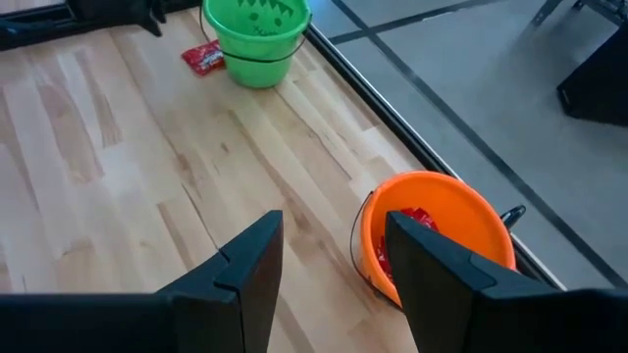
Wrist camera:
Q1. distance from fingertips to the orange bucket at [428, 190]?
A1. About 31.5 cm from the orange bucket at [428, 190].

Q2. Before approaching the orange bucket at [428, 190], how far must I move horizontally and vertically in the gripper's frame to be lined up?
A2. The gripper should go 13.2 cm to the right and 10.2 cm down.

